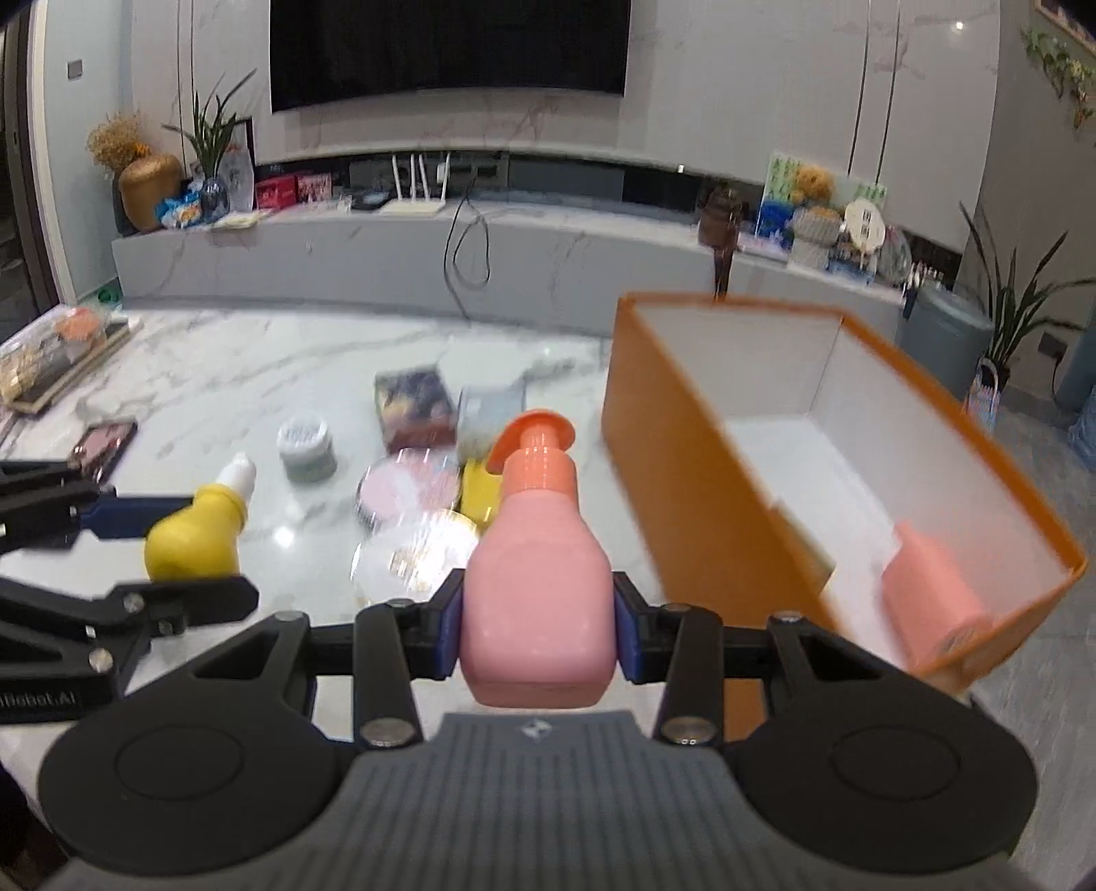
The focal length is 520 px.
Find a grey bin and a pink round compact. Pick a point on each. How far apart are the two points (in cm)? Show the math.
Grey bin: pixel (945, 332), depth ≈ 94.9 cm
Pink round compact: pixel (420, 480), depth ≈ 33.0 cm
Gap across the image ≈ 113.1 cm
Depth gap = 94.9 − 33.0 = 61.9 cm
Distance = √(gap across the image² + depth gap²) = √(113.1² + 61.9²) = 128.9 cm
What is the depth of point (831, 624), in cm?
14.0
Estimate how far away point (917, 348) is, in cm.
104.9
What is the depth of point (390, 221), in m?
1.355
